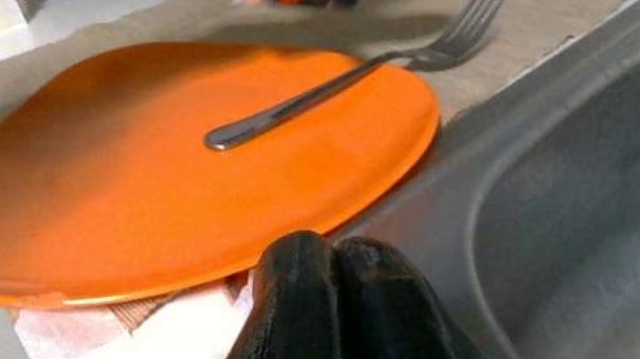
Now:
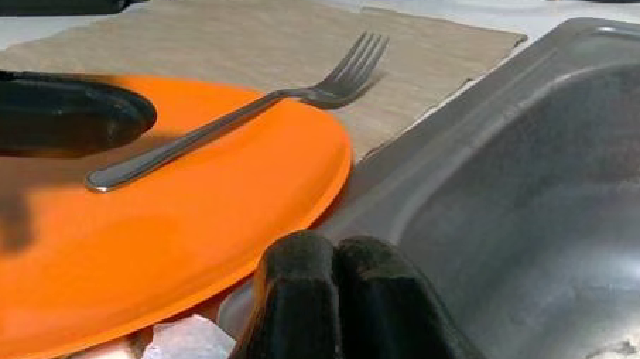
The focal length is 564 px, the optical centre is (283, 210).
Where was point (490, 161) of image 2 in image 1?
[588, 123]
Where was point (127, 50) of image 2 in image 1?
[226, 16]
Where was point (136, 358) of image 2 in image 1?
[233, 298]
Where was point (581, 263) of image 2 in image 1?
out of view
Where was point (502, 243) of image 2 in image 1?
[599, 208]
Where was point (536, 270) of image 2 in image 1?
[638, 237]
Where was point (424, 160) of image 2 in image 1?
[514, 121]
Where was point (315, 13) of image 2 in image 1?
out of view
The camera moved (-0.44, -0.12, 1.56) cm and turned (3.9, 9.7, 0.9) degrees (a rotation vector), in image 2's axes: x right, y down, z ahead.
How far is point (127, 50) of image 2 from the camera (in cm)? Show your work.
Match in image 1: (226, 16)
Lens distortion: small
Without the rotation = (226, 16) rotated by (-3.9, -9.7, -0.9) degrees = (126, 54)
Shift in y = 54 − 50 = 4 px, too small to triangulate
Estimated depth ≈ 43.5 cm
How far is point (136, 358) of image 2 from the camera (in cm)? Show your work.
Match in image 1: (233, 298)
Lens distortion: small
Without the rotation = (233, 298) rotated by (-3.9, -9.7, -0.9) degrees = (135, 343)
Shift in y = 343 − 358 = -15 px
Pixels from centre = 343 − 210 = 133 px
Depth = (focal length × move down − pixels from centre × move ahead) / shift = (564 × (-0.12) − 133 × 1.56) / (-15) = (-67.68 − 207.48) / (-15) = -275.16 / (-15) = 18.3 cm
